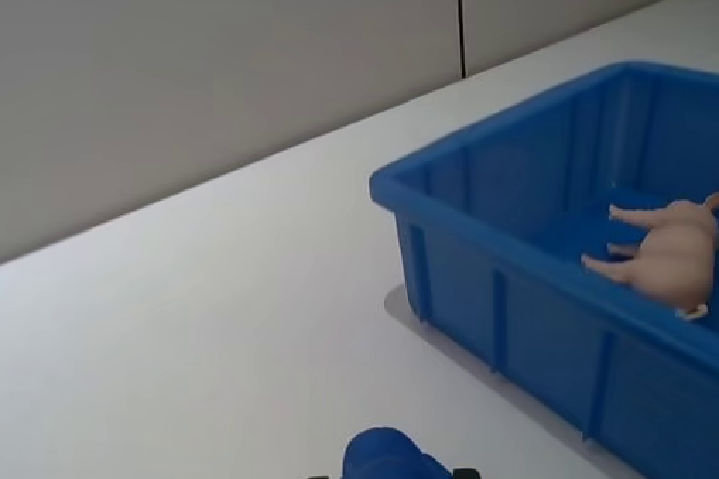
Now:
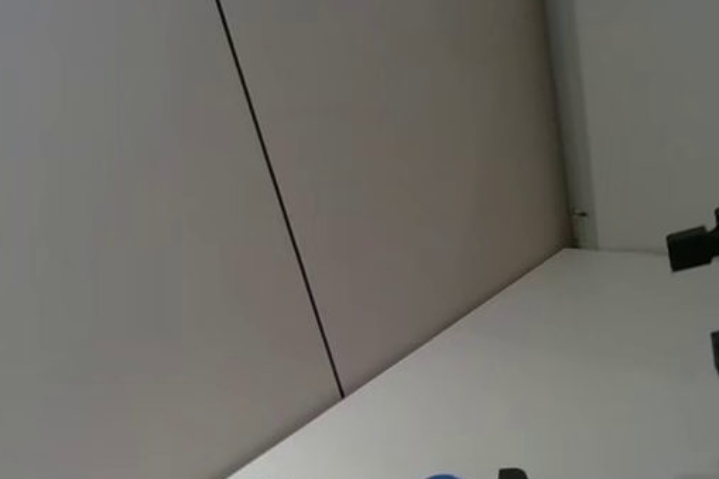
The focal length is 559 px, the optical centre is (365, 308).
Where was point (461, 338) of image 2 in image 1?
[597, 43]
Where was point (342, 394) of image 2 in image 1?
[464, 75]
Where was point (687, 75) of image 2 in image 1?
out of view
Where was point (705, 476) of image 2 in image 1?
out of view
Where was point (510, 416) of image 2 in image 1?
hidden
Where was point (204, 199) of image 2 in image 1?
out of view
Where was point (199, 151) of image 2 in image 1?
out of view
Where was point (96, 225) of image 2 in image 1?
out of view
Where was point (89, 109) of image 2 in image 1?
out of view
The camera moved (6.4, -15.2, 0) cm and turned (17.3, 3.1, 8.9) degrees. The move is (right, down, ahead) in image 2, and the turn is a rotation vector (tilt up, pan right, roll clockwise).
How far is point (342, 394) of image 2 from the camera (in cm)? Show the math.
In image 1: (464, 75)
Lens distortion: small
With the camera's turn undone = (464, 75) rotated by (-17.3, -3.1, -8.9) degrees = (405, 247)
Shift in y = 247 - 394 = -147 px
Pixels from centre = 247 - 308 = -61 px
Depth = (focal length · move down - pixels from centre · move ahead) / shift = (559 · (-15.2) - (-61) · 0) / (-147) = (-8496.8 - 0) / (-147) = -8496.8 / (-147) = 57.8 cm
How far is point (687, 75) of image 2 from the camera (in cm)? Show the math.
In image 1: out of view, so can't triangulate
Depth by eye ≈ 60.7 cm
